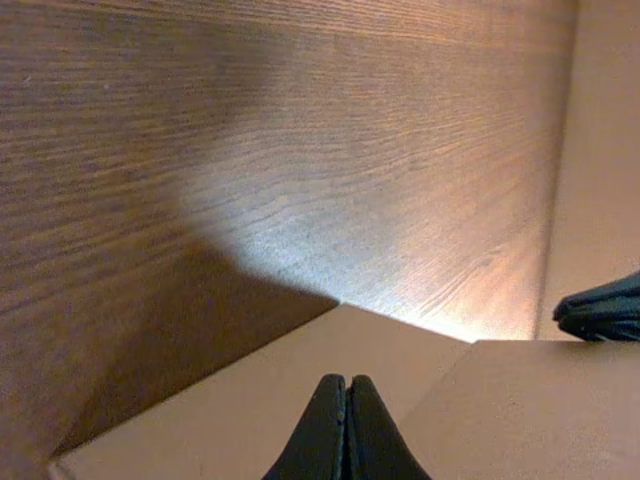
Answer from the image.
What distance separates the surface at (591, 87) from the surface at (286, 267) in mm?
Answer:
approx. 810 mm
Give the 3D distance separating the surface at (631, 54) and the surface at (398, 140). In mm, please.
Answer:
approx. 684 mm
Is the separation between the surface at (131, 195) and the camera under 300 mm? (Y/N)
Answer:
Y
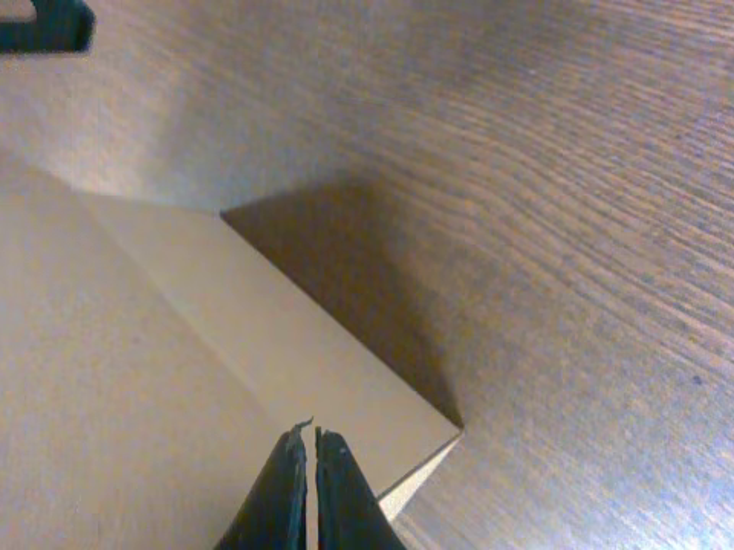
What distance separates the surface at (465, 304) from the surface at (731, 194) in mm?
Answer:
approx. 104 mm
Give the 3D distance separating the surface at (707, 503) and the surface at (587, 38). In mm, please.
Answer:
approx. 182 mm
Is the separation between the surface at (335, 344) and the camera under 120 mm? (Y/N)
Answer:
N
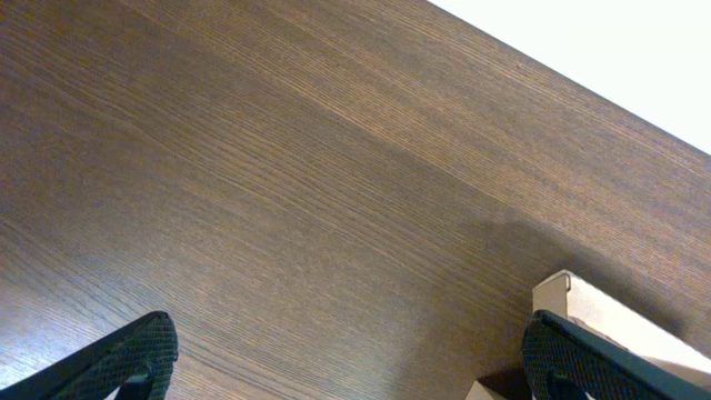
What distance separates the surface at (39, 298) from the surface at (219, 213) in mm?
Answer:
approx. 179 mm
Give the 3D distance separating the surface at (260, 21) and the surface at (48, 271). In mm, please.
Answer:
approx. 310 mm
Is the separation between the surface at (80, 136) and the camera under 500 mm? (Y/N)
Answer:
Y
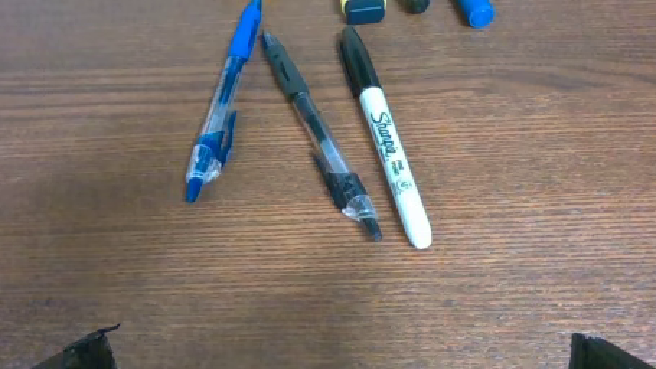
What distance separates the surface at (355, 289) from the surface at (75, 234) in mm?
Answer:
approx. 130 mm
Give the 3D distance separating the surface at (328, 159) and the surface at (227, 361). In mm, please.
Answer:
approx. 98 mm
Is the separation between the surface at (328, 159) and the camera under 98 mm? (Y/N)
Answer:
N
